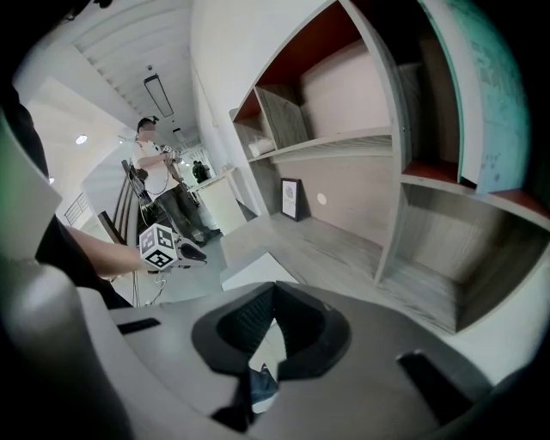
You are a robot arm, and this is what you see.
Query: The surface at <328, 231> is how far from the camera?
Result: approximately 494mm
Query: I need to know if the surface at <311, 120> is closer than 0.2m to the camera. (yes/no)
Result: no
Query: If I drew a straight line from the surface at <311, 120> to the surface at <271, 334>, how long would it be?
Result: approximately 604mm
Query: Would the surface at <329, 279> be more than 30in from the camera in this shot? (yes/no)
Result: no
